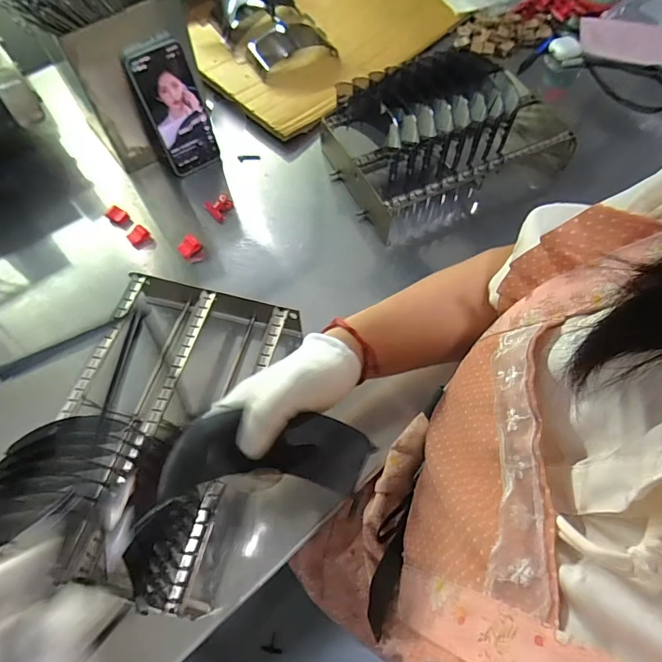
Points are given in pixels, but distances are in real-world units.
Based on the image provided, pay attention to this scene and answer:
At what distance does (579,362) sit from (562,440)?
0.06 metres

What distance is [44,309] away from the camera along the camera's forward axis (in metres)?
0.56

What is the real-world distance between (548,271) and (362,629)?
43.3 cm

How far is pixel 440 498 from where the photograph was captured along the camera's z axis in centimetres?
27.5

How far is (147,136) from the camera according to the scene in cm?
64.9

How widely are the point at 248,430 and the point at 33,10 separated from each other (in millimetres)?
469

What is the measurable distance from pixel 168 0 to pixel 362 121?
0.28 metres

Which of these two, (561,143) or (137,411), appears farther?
(561,143)

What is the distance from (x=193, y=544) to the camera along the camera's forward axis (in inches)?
15.58

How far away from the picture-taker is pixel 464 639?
0.719ft

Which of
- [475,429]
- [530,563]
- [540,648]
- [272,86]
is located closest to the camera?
[540,648]

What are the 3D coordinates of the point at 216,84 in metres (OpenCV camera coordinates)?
(-0.184, -0.396, 0.721)

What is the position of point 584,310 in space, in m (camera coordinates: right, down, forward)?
(0.146, -0.012, 0.258)

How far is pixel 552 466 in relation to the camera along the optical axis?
249mm

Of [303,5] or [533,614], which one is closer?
[533,614]

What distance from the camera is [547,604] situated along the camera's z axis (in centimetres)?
20.0

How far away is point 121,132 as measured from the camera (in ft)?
2.04

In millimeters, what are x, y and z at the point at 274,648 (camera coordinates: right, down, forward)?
(-139, 783, 1104)

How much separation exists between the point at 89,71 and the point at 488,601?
0.66 meters

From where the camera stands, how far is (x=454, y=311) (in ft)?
1.26

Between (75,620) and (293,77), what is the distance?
792 mm

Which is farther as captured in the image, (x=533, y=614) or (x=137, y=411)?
(x=137, y=411)

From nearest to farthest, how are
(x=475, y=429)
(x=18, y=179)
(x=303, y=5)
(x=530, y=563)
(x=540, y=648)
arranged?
(x=540, y=648), (x=530, y=563), (x=475, y=429), (x=18, y=179), (x=303, y=5)
